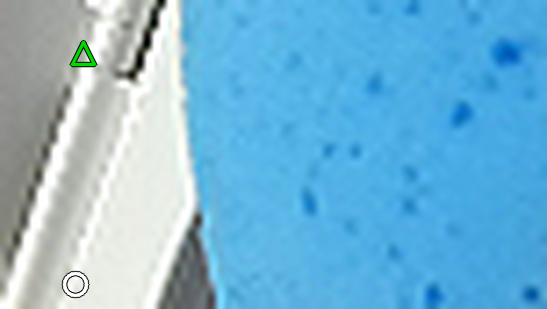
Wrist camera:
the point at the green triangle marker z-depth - 12.2 inches
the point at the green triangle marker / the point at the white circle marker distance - 4.2 inches
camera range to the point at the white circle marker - 12.4 inches
